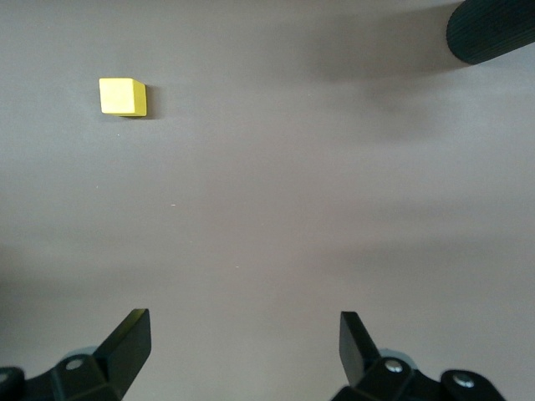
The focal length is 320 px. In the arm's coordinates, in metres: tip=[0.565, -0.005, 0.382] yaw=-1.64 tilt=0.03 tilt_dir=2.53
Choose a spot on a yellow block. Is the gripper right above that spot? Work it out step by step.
Yellow block: at (122, 95)
Going straight down, the gripper lands at: (264, 205)
Error right in the picture ≈ -0.201 m
Error up in the picture ≈ 0.170 m
Picture right, in the arm's axes = (cos(yaw), sin(yaw)) = (cos(-1.64), sin(-1.64)) = (-0.069, -0.998)
Picture up, in the arm's axes = (-sin(yaw), cos(yaw)) = (0.998, -0.069)
Move = error right × picture right + error up × picture up = -0.201 × (-0.069, -0.998) + 0.170 × (0.998, -0.069) = (0.184, 0.189) m
New position = tip + move = (0.565, -0.005) + (0.184, 0.189) = (0.749, 0.184) m
Distance to move = √(0.184² + 0.189²) = 0.264 m
Lined up (within 0.02 m)? 0.264 ≥ 0.02, so no
